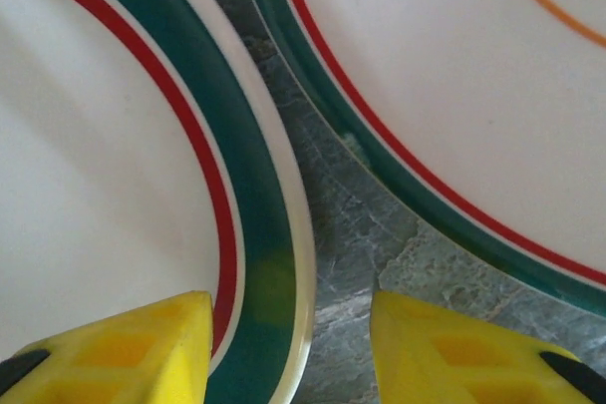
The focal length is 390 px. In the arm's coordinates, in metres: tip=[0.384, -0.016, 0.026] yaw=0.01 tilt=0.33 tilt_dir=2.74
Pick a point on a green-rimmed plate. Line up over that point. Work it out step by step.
Green-rimmed plate: at (135, 181)
Going straight down, the gripper lands at: (292, 310)
Gap right in the picture ≈ -0.041 m
Gap up in the picture ≈ 0.027 m
Picture right, in the arm's axes = (cos(yaw), sin(yaw)) = (cos(0.01), sin(0.01)) = (1.000, 0.010)
Picture up, in the arm's axes = (-sin(yaw), cos(yaw)) = (-0.010, 1.000)
Move = gap right × picture right + gap up × picture up = -0.041 × (1.000, 0.010) + 0.027 × (-0.010, 1.000) = (-0.041, 0.027) m
Target = tip + move = (0.384, -0.016) + (-0.041, 0.027) = (0.343, 0.011) m
Distance to move = √((-0.041)² + 0.027²) = 0.049 m
Lined up before the move (within 0.02 m)? 0.049 ≥ 0.02, so no
